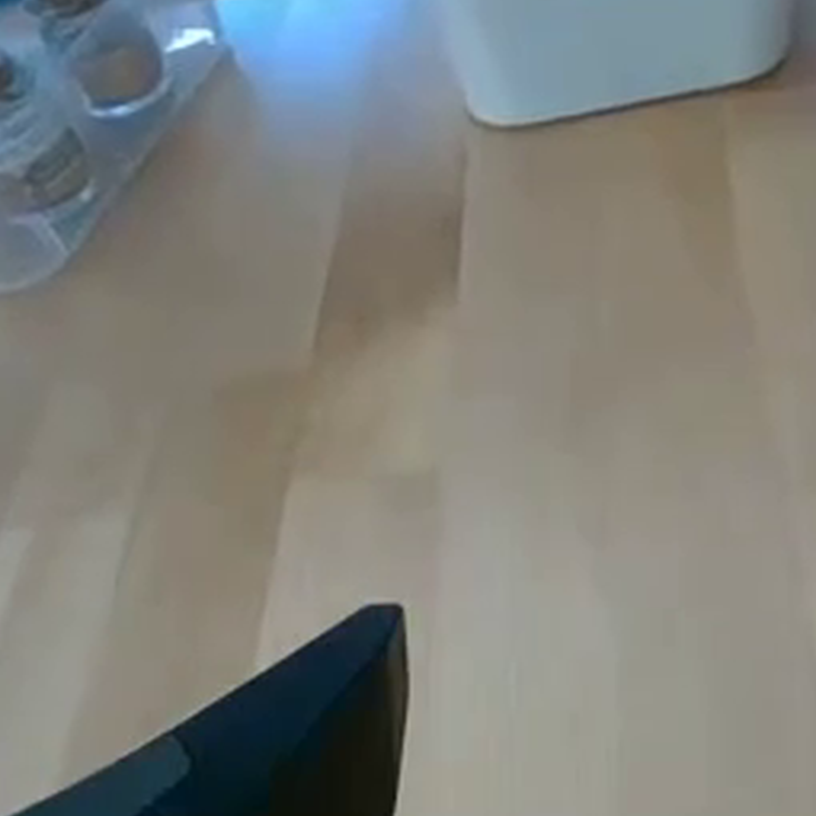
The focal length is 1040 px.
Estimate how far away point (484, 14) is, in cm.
34.9
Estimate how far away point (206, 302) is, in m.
0.364
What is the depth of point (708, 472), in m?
0.277
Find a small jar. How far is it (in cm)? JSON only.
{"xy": [94, 33], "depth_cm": 39.8}
